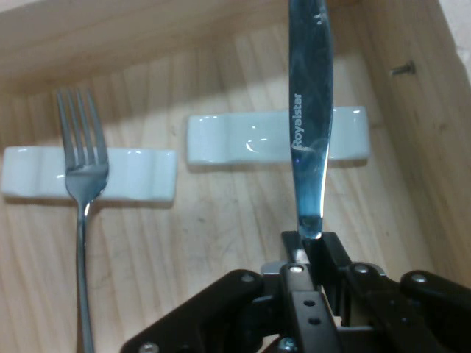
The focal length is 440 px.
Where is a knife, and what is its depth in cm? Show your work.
Position in the image: (311, 101)
Endpoints: (289, 119), (331, 119)
Apparent size = 331 - 289 = 42 px
Real size ≈ 1.6 cm
Distance from the camera = focal length · real size / apparent size = 440 · 1.6 / 42 = 16.8 cm
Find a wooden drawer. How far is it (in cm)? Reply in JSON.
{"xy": [159, 62], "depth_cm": 30.7}
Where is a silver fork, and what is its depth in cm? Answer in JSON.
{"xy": [85, 167], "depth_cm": 28.5}
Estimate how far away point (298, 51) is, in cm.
16.8
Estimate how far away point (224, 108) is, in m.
0.297
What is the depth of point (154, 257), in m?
0.284
